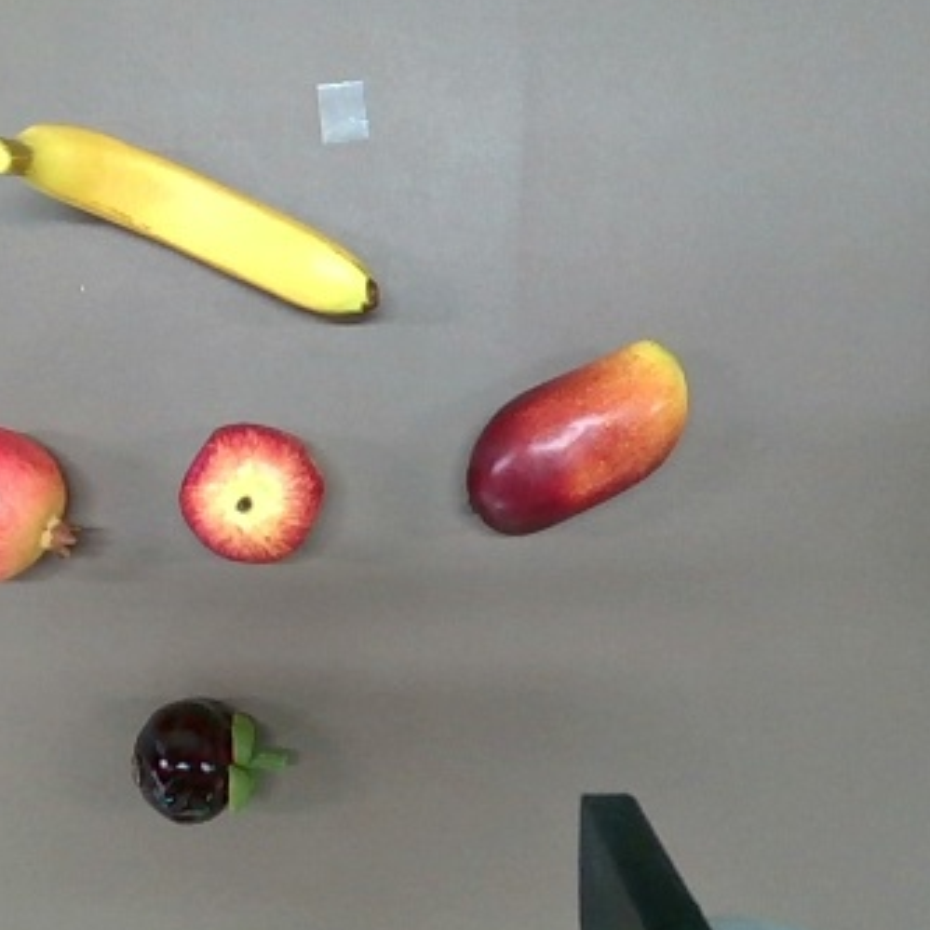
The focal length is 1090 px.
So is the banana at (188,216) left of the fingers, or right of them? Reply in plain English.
Horizontally, the banana at (188,216) is offset from the gripper to the left.
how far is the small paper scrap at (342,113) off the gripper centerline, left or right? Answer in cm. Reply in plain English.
The sideways correction needed to align the end effector with the small paper scrap at (342,113) is 1.3 cm right.
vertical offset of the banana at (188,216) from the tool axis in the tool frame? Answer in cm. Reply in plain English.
The up/down offset of the banana at (188,216) from the tool axis, in the gripper's own frame, is 12.5 cm up.
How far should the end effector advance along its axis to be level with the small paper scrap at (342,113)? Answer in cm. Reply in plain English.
The approach depth from the fingertips to the small paper scrap at (342,113) is about 40.5 cm.
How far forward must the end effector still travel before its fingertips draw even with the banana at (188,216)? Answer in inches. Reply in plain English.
In the pointing direction, the distance still to close between the jaws and the banana at (188,216) is 14.5 in.
